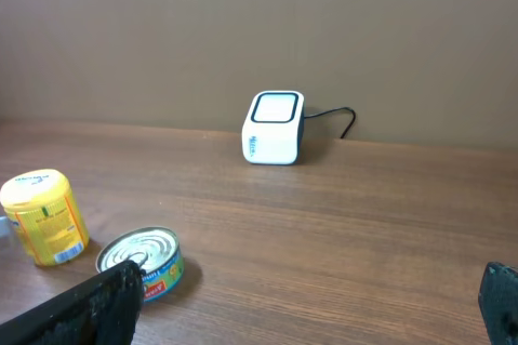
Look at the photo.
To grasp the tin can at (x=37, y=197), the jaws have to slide left.
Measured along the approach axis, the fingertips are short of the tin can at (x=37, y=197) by 21 cm.
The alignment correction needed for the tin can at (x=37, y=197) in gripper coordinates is 27 cm left and 11 cm down.
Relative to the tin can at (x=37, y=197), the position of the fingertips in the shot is lower.
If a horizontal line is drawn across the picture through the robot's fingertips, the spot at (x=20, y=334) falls below it.
